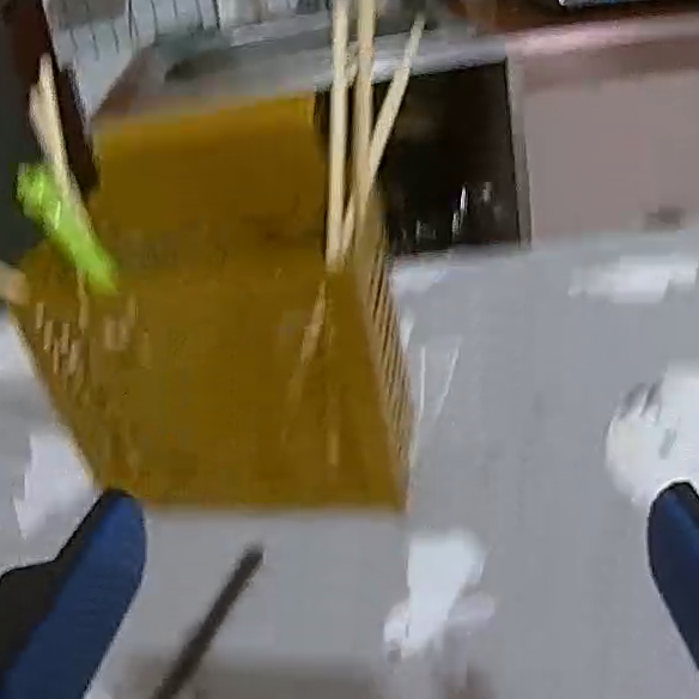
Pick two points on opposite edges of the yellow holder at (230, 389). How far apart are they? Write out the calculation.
True size ≈ 18.1 cm
Edges: (174, 111), (232, 511)
Apparent size = √((232 − 174)² + (511 − 111)²) = 404 px
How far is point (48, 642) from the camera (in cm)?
7.6
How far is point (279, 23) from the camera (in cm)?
135.2
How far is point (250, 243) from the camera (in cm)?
33.2
